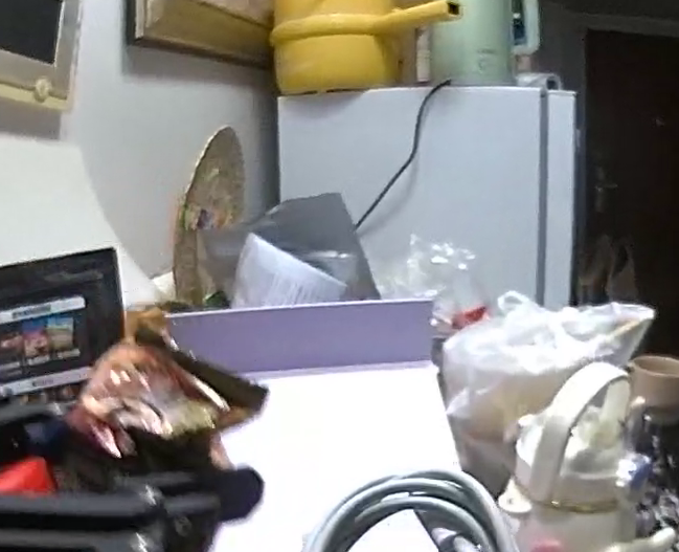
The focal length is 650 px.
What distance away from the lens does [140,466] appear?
0.592ft

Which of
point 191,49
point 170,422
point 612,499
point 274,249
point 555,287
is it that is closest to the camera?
point 170,422

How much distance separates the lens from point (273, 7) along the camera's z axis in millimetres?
1151

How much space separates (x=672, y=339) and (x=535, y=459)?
364.6 centimetres

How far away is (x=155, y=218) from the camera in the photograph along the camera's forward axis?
3.039ft

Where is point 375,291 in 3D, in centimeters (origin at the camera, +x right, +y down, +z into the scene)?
(3.9, 1.7, 71.8)

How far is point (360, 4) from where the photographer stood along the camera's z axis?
1024 millimetres

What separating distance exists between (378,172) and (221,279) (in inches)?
16.96

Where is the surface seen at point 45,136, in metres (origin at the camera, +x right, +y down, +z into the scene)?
(-0.347, -0.179, 0.702)

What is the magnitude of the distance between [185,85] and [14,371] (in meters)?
0.656

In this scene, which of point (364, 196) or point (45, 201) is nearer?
point (45, 201)

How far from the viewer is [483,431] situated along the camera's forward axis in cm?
49.7

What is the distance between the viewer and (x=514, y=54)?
106.9 centimetres

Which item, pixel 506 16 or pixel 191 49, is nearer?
pixel 191 49

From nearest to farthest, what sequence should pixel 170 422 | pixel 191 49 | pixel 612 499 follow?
pixel 170 422
pixel 612 499
pixel 191 49

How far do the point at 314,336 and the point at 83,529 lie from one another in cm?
39.4

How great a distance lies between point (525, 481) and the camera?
37.7cm

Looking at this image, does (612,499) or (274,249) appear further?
(274,249)

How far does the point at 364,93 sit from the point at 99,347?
0.738 m

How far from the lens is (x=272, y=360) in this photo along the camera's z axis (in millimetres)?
535

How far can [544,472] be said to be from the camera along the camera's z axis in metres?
0.354

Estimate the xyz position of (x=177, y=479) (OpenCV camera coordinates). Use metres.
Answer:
(-0.048, 0.057, 0.177)

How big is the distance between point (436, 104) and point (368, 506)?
3.229 feet
